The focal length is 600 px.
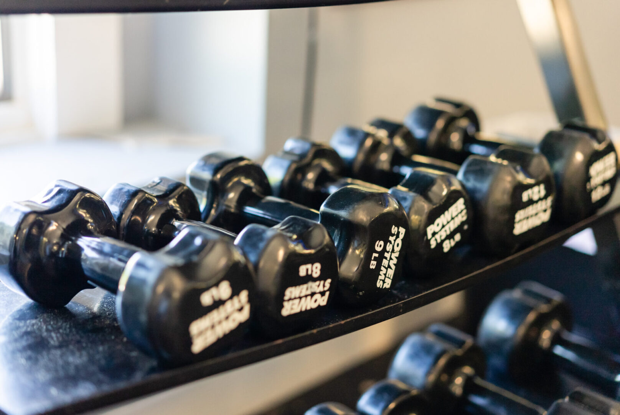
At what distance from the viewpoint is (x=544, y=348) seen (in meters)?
1.16

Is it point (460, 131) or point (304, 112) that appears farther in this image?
point (304, 112)

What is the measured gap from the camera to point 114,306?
22.4 inches

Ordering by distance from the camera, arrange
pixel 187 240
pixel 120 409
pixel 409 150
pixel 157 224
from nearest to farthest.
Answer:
1. pixel 187 240
2. pixel 157 224
3. pixel 409 150
4. pixel 120 409

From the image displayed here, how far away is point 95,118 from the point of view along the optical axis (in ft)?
4.72

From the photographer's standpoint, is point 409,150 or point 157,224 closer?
point 157,224

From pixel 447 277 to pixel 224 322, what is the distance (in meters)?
0.29

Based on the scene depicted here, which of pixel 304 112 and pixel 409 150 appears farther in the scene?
pixel 304 112

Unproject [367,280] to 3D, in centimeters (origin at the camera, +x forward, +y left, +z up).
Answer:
(57, -6, -7)

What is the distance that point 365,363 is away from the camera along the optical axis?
5.46 ft

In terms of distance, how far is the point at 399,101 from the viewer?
5.64ft

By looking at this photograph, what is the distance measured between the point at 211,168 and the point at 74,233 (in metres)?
0.19

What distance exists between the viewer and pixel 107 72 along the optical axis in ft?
4.62

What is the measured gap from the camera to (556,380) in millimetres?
1161

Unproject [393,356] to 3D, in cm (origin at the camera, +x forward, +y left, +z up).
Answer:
(169, -23, -42)

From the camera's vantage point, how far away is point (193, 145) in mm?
1423

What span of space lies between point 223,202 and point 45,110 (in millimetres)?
867

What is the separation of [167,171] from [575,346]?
2.86ft

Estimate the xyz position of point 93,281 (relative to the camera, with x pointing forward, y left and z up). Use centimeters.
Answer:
(55, 20, -7)

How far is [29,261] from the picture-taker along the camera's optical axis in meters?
0.53

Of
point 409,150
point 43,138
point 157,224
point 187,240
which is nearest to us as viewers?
point 187,240

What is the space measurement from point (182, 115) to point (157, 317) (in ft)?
3.87

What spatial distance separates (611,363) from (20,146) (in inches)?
50.3
